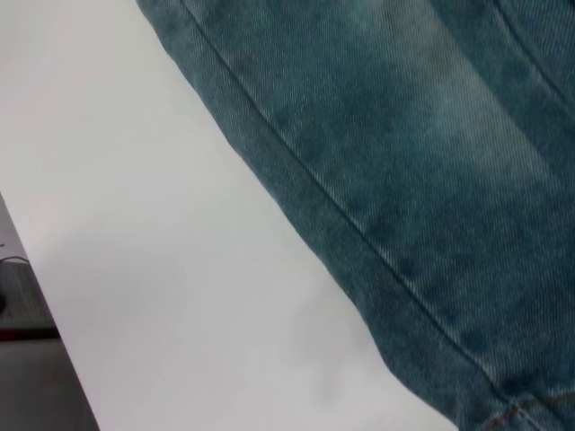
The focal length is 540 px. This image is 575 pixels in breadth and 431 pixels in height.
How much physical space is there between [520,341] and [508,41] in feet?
0.358

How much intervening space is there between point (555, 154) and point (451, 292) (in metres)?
0.062

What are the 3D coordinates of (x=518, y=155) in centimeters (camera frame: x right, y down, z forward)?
(8.4, -2.3, 20.5)

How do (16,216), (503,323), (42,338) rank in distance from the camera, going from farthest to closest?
(42,338), (16,216), (503,323)

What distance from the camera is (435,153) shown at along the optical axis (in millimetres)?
217

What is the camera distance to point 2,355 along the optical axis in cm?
58.8

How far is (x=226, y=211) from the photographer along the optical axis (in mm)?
254

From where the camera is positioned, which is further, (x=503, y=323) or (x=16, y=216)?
(x=16, y=216)

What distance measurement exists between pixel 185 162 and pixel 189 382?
0.104m

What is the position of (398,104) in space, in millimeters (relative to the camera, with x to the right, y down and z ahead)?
(43, -46, 225)

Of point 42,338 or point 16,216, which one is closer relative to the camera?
point 16,216

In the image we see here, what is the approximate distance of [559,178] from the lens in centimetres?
19.8

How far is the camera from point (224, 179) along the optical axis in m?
0.257

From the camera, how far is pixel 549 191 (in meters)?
0.199

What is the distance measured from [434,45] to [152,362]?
18.9 centimetres

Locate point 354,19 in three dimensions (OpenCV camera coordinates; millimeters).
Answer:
(26, -84, 234)

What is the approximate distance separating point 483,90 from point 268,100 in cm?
9.1

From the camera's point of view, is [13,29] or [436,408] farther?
[13,29]

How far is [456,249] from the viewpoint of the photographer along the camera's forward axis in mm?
209

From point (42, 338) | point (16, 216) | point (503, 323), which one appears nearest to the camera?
point (503, 323)

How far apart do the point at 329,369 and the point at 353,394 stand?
0.045 feet

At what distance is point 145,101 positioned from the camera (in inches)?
11.12

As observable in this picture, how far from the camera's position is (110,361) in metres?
0.269
